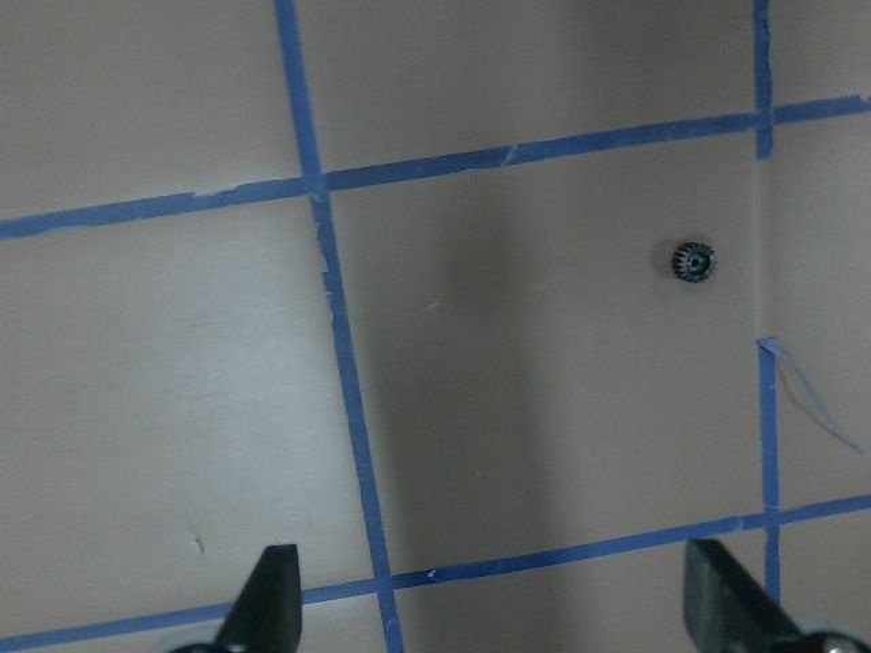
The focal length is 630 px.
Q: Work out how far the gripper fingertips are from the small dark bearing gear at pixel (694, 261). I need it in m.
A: 0.249 m.
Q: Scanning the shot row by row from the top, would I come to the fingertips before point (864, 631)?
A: Yes.
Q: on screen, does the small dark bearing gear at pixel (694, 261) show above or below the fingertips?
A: Above.
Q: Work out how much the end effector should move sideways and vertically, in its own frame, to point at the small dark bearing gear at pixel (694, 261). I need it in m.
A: Right 0.128 m, then up 0.073 m.
